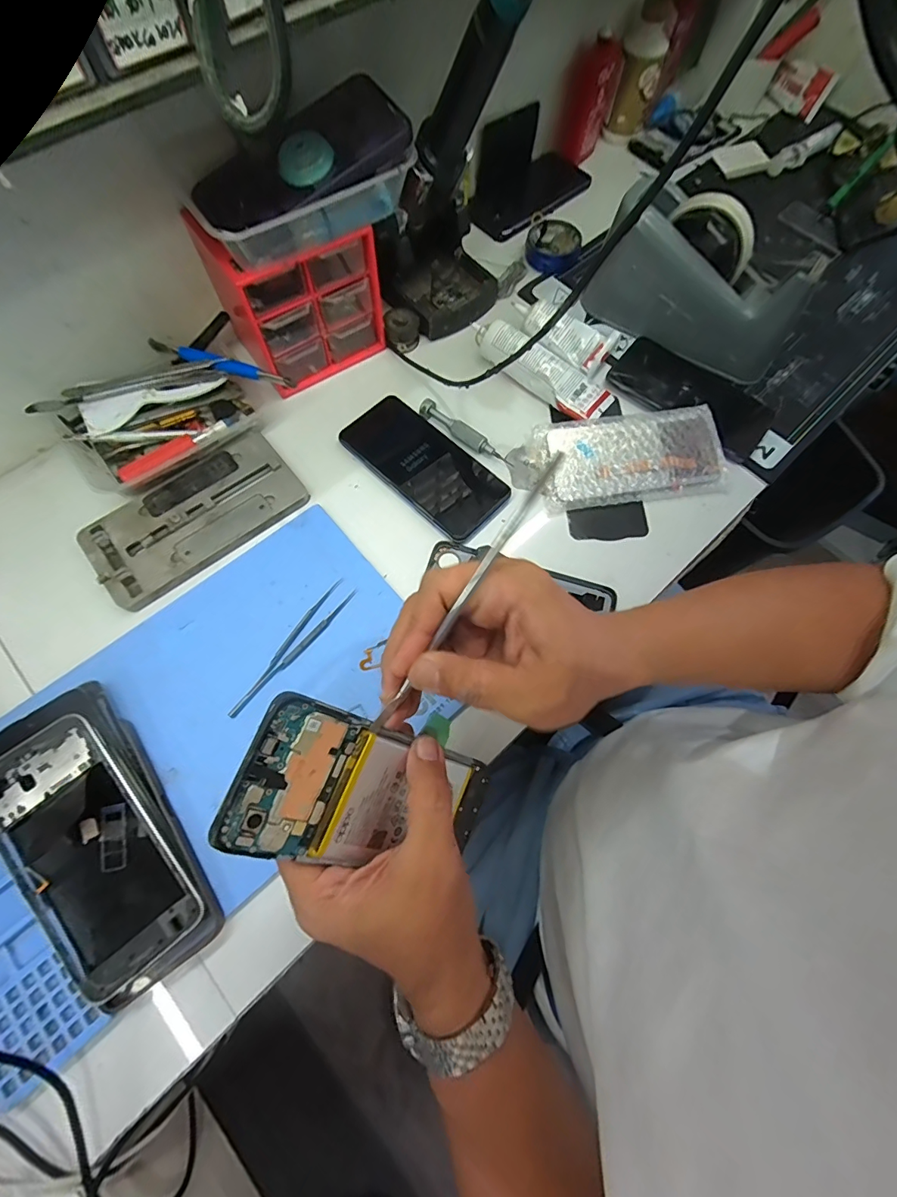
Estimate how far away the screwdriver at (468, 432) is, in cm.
43.9
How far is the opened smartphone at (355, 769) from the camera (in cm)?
24.7
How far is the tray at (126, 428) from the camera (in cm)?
41.2
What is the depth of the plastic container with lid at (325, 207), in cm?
35.5
